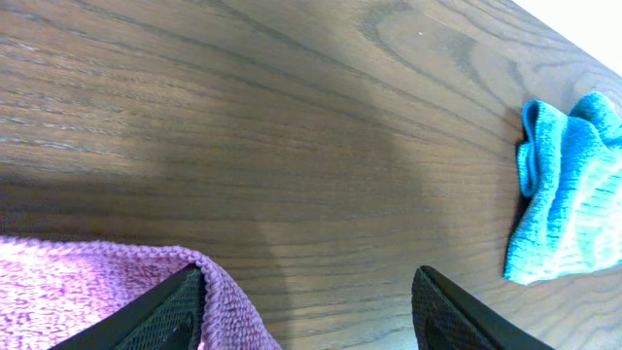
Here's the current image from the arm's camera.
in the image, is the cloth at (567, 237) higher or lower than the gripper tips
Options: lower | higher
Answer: higher
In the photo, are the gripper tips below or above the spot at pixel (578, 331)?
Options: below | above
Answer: above
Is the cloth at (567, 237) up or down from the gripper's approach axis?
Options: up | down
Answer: down
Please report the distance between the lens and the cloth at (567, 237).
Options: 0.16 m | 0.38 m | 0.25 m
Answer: 0.25 m
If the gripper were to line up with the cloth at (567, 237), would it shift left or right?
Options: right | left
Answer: right
